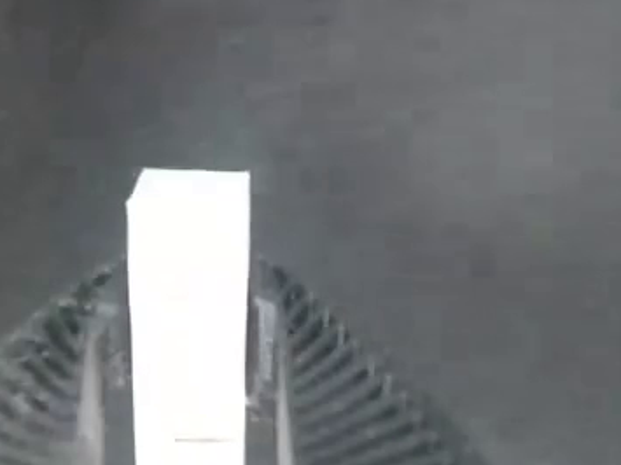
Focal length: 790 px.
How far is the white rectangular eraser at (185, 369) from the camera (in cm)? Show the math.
Real size ≈ 1.8 cm
Opposite edges: (132, 369), (245, 369)
Size in the image = 245 - 132 = 113 px
Depth = focal length * real size / size in the image = 790 * 1.8 / 113 = 12.6 cm
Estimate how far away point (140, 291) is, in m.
0.12
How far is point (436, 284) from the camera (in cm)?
17.4
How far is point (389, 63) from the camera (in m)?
0.17
